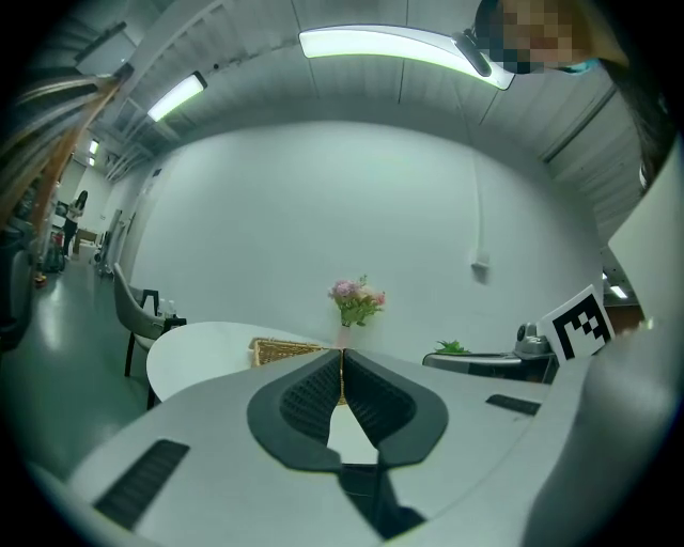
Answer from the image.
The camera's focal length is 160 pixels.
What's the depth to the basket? Around 375 millimeters
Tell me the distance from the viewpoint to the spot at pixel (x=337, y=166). Around 915 millimeters
